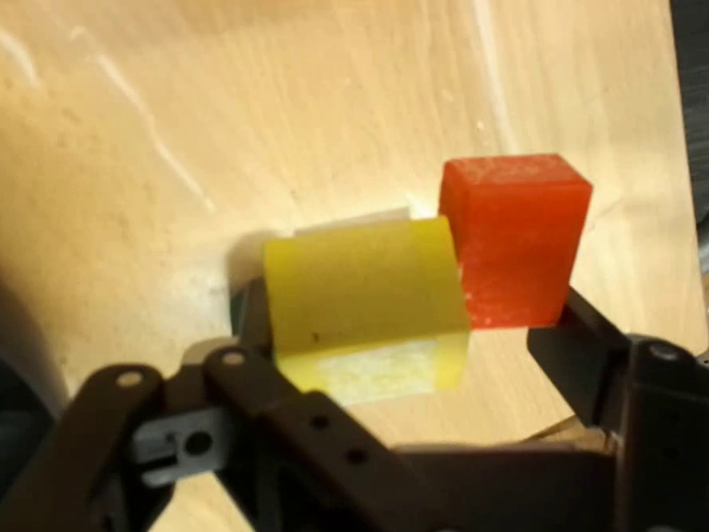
How wide does the hand have to open to take the red block @ (516,248)? -> approximately 30 mm
how long is the thing, the red block @ (516,248) -> approximately 43 mm
What's the as-the-crow-flies distance from the yellow block @ (362,283) to the counter @ (321,104)? -> approximately 113 mm
Estimate the camera's range to the counter @ (321,104). -> approximately 224 mm
